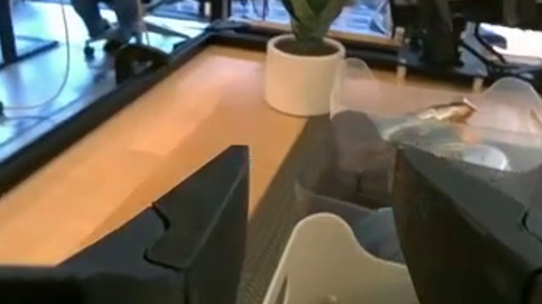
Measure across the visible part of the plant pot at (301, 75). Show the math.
Real size ≈ 8.2 cm
Edge pixels: (265, 72), (333, 79)
Size in the image = √((333 - 265)² + (79 - 72)²) = 68 px
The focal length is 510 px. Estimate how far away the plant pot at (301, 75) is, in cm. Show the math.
Depth = focal length × real size / size in the image = 510 × 8.2 / 68 = 61.5 cm
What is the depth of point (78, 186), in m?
0.452
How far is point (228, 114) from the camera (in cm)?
60.4
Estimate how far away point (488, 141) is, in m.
0.422
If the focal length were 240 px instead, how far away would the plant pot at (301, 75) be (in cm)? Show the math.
Depth = focal length × real size / size in the image = 240 × 8.2 / 68 = 28.9 cm
